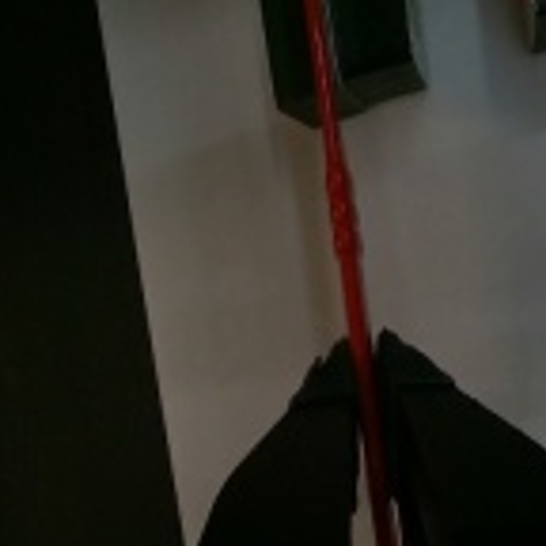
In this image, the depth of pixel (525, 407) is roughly 0.191 metres.
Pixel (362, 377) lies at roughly 0.118 metres from the camera.
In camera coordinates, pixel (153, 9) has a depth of 0.234 metres.
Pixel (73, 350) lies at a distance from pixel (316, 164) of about 0.119 metres.
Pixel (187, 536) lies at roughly 0.240 metres from the camera.
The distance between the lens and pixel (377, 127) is 0.205 metres.
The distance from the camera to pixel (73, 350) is 0.257 metres.
